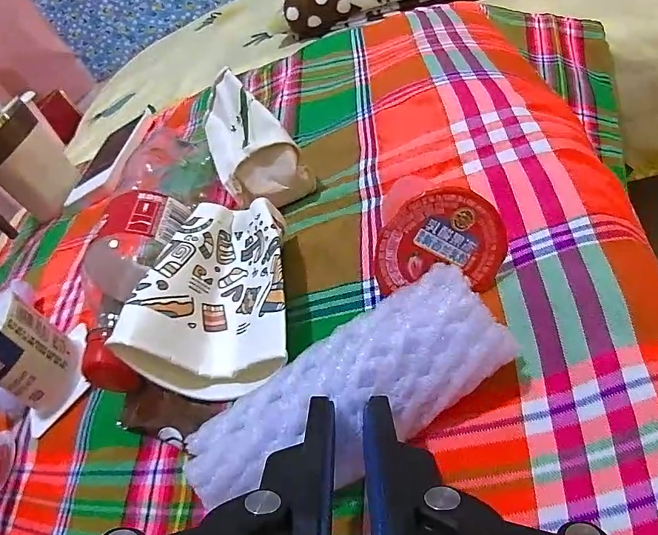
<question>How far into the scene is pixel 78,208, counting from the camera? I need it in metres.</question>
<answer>0.394 metres</answer>
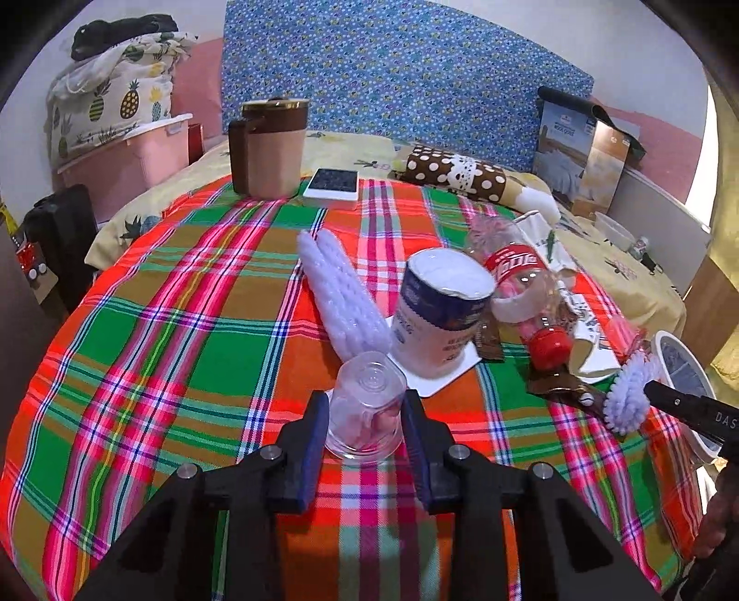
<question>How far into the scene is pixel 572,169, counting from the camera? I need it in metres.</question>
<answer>0.881 metres</answer>
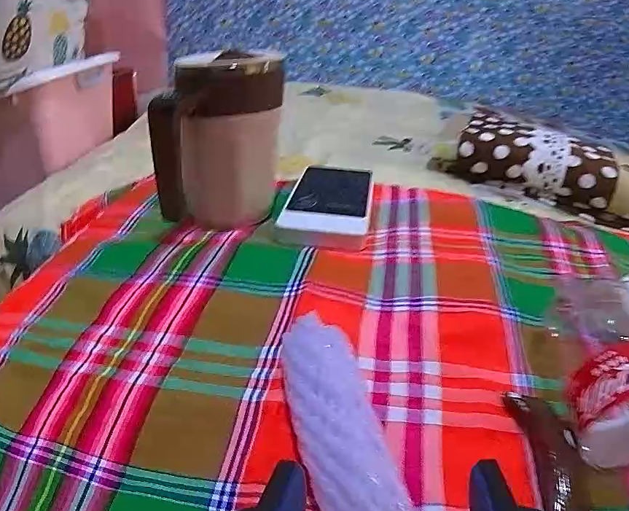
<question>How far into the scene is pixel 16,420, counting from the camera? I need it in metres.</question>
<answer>0.177 metres</answer>
